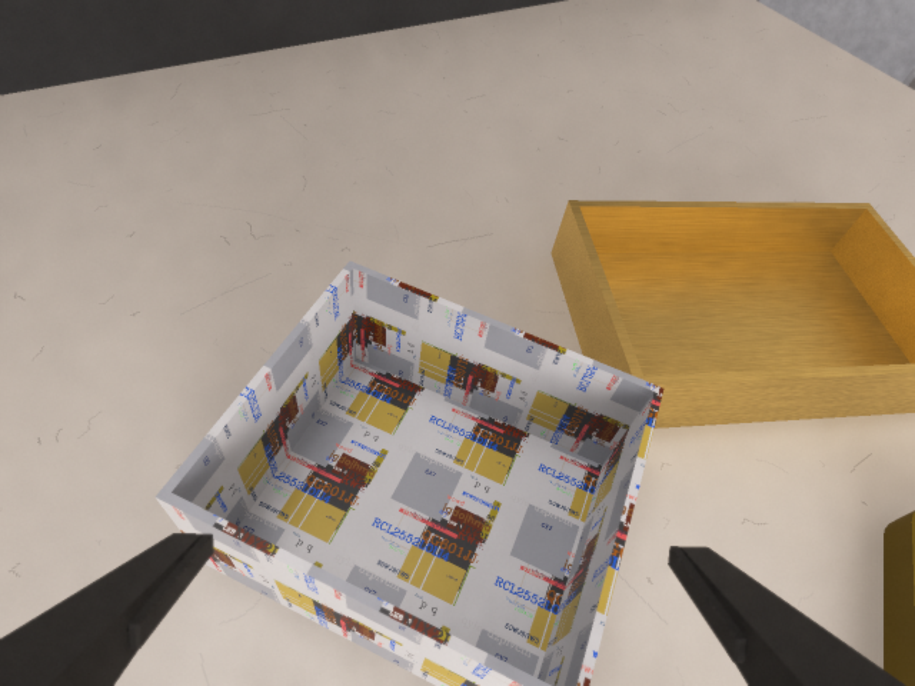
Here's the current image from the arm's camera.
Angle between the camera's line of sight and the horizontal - 52 degrees
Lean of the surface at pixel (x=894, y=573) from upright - 0 degrees
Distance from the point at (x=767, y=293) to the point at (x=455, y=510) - 8.5 inches
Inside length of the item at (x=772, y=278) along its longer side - 6.6 inches
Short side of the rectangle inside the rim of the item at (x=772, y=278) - 4.1 inches
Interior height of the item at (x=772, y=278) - 1.3 inches
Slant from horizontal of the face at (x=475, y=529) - 0 degrees
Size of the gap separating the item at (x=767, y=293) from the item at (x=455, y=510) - 0.6 inches
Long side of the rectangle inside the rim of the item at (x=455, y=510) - 4.6 inches
